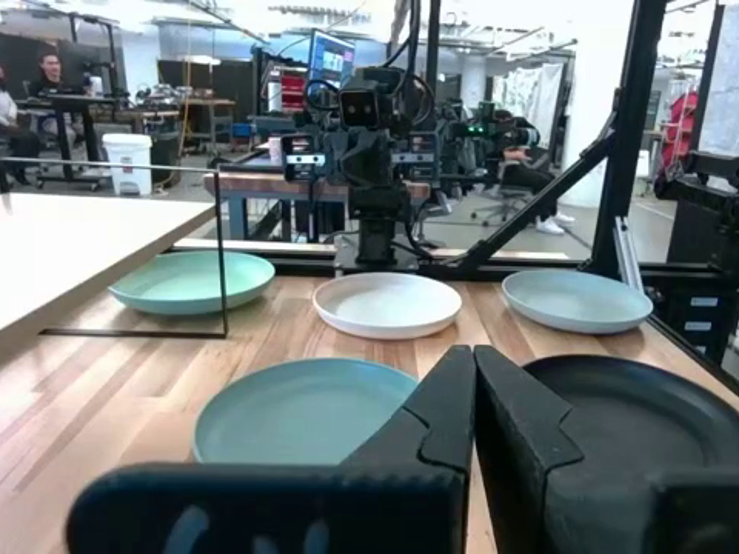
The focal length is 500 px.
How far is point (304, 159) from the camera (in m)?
0.604
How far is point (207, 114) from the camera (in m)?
4.214
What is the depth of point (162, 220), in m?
0.417
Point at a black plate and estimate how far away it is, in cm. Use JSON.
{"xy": [648, 423], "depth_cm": 43.0}
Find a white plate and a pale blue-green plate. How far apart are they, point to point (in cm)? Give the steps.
White plate: at (394, 307), depth ≈ 65.1 cm
Pale blue-green plate: at (173, 287), depth ≈ 65.4 cm
Gap in the image plane ≈ 29.4 cm
Depth gap = 65.4 - 65.1 = 0.3 cm
Total distance = √(gap in the image plane² + depth gap²) = √(29.4² + 0.3²) = 29.4 cm
